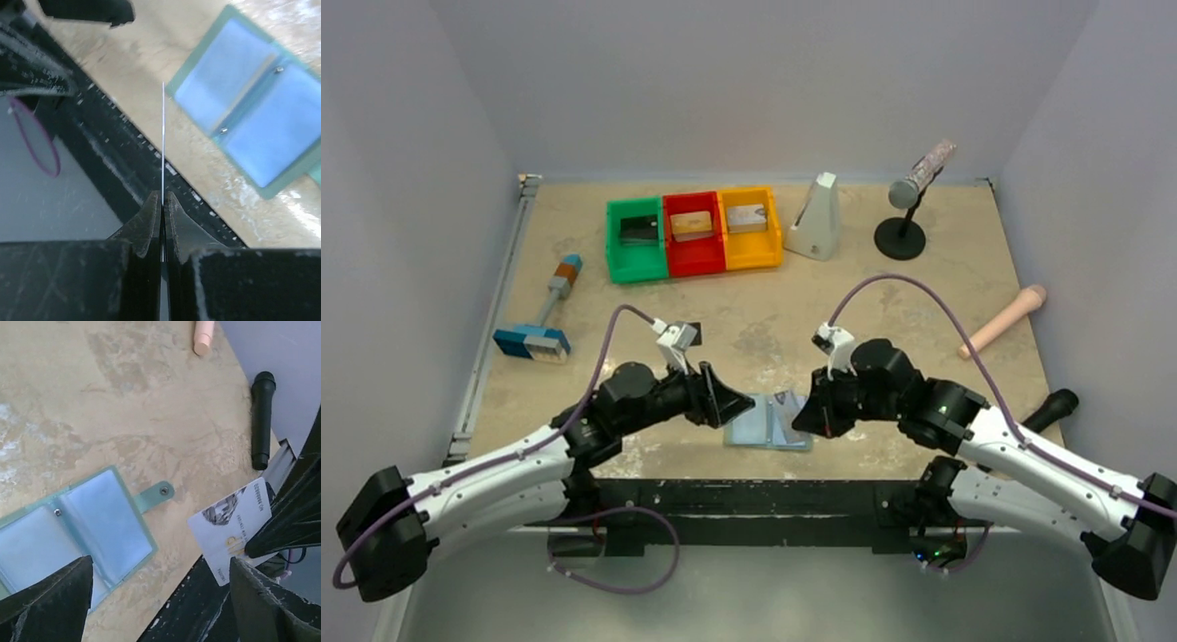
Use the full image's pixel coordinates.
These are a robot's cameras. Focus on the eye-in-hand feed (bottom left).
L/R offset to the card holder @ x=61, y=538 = 88 mm left
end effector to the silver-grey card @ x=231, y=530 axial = 44 mm
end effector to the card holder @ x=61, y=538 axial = 76 mm
